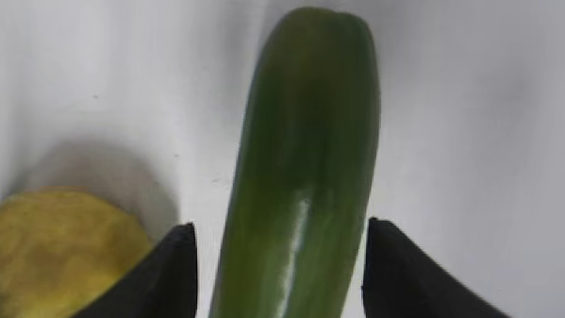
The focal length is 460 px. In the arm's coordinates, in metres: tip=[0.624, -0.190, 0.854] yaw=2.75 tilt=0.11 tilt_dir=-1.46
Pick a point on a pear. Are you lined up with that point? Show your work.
Pear: at (46, 259)
Going straight down, the gripper lands at: (281, 217)
Offset right in the image ~ -0.068 m
Offset up in the image ~ -0.010 m
Image right, in the arm's axes = (cos(yaw), sin(yaw)) = (cos(2.75), sin(2.75)) = (-0.924, 0.382)
Image up, in the arm's axes = (-sin(yaw), cos(yaw)) = (-0.382, -0.924)
Move = offset right * image right + offset up * image up = -0.068 * (-0.924, 0.382) + (-0.010) * (-0.382, -0.924) = (0.067, -0.017) m
New position = tip + move = (0.624, -0.190) + (0.067, -0.017) = (0.691, -0.207) m
Distance to move = sqrt(0.067**2 + (-0.017)**2) = 0.069 m
Lined up (within 0.02 m)? 0.069 >= 0.02, so no
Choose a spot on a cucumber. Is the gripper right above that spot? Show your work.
Cucumber: at (306, 136)
Going straight down, the gripper lands at: (281, 217)
Offset right in the image ~ 0.007 m
Offset up in the image ~ 0.025 m
Image right, in the arm's axes = (cos(yaw), sin(yaw)) = (cos(2.75), sin(2.75)) = (-0.924, 0.382)
Image up, in the arm's axes = (-sin(yaw), cos(yaw)) = (-0.382, -0.924)
Move = offset right * image right + offset up * image up = 0.007 * (-0.924, 0.382) + 0.025 * (-0.382, -0.924) = (-0.016, -0.020) m
New position = tip + move = (0.624, -0.190) + (-0.016, -0.020) = (0.608, -0.210) m
Distance to move = sqrt((-0.016)**2 + (-0.020)**2) = 0.026 m
Lined up (within 0.02 m)? 0.026 >= 0.02, so no
